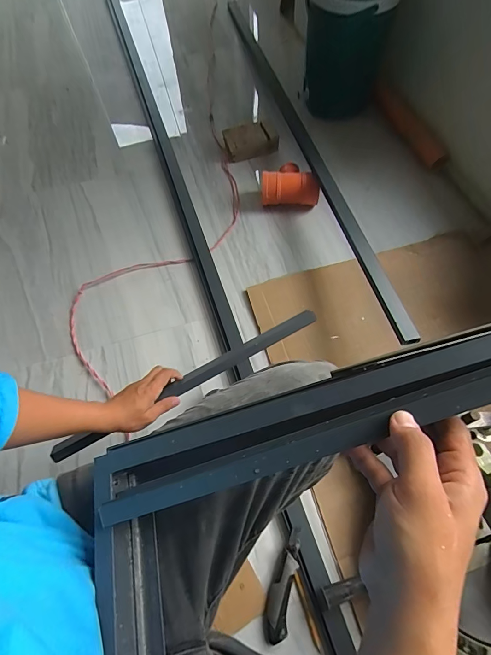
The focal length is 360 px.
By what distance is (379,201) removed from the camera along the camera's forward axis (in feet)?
4.340

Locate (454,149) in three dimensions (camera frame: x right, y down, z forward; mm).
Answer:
(662, -562, 1136)

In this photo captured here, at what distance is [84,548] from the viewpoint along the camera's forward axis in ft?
1.105

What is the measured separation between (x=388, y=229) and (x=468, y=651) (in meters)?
1.194

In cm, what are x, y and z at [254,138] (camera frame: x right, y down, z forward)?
(2.8, -58.1, 110.4)

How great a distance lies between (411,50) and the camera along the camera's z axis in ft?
3.408

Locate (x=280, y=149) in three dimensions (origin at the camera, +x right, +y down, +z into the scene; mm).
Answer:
(109, -559, 1128)

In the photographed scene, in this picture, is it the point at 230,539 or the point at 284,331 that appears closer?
the point at 230,539

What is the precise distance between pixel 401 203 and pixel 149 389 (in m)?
1.148

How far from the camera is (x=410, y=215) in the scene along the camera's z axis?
4.241 ft

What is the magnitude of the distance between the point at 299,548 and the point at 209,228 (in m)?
0.786

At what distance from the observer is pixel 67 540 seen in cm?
33.0

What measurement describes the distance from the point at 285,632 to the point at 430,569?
0.556 meters

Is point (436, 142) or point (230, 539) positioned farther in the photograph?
point (436, 142)

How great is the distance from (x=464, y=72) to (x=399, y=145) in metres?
0.246

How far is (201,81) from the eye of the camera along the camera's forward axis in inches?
48.96

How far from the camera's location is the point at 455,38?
3.229ft

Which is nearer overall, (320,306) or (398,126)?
(320,306)

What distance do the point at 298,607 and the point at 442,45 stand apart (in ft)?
4.608

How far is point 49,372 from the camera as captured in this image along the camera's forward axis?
830 millimetres

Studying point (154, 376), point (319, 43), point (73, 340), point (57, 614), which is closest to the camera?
point (57, 614)

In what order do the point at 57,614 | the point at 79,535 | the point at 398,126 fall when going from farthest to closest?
the point at 398,126, the point at 79,535, the point at 57,614

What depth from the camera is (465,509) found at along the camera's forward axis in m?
0.208
